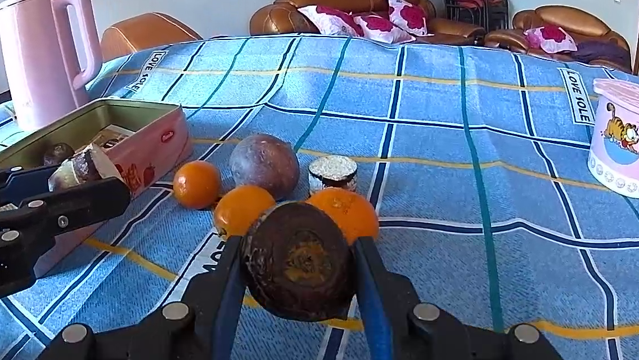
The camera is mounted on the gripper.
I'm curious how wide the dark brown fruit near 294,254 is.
3.4 cm
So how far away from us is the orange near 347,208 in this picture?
18.1 cm
